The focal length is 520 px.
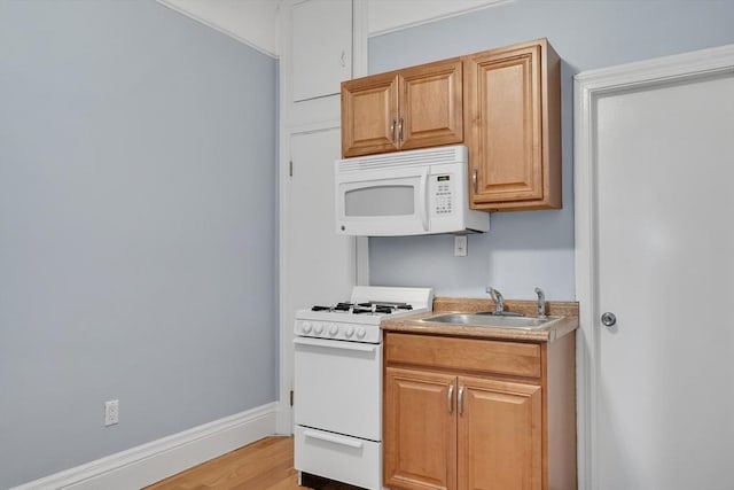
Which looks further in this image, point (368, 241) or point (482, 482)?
point (368, 241)

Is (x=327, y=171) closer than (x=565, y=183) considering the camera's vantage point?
No

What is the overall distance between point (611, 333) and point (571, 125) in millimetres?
1043

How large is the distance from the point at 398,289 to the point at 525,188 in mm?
964

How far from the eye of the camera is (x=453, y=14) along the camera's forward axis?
2.97m

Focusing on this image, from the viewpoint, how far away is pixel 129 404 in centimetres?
267

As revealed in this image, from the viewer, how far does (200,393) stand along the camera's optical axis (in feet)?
10.1

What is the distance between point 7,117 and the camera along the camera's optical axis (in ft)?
7.29

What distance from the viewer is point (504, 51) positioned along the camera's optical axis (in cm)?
247

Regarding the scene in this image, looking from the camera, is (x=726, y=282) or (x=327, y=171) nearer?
(x=726, y=282)

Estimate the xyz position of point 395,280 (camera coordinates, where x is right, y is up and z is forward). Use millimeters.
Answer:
(168, -213, 3125)

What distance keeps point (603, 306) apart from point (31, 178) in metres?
2.72

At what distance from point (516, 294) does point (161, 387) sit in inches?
77.8

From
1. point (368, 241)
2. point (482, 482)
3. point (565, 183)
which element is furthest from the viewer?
point (368, 241)

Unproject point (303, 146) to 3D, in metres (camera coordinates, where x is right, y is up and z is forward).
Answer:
(-0.43, 0.67, 3.52)

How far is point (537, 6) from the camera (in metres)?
2.73

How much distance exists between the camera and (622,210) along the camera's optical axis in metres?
2.53

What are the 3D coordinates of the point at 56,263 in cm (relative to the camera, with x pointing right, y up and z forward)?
(-141, -8, 238)

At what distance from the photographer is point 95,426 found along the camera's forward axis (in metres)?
2.51

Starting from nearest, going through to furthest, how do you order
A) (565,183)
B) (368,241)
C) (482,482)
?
1. (482,482)
2. (565,183)
3. (368,241)

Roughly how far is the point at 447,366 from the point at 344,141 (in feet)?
4.50

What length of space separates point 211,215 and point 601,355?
7.54 ft

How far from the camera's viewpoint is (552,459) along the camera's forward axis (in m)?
2.12
